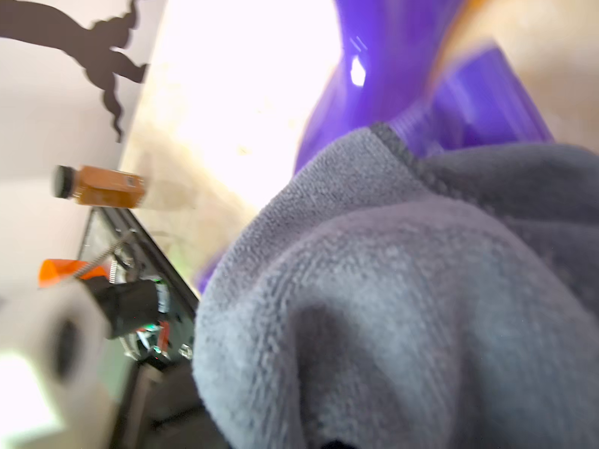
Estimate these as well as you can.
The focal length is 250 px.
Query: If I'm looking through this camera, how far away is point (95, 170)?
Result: Looks like 35.4 cm.
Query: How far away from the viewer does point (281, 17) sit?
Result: Roughly 27.6 cm.
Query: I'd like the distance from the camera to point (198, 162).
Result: About 34.3 cm.
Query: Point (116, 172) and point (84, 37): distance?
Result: Estimated: 22.4 cm.
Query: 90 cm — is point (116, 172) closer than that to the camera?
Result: yes
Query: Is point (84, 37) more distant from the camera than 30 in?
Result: no
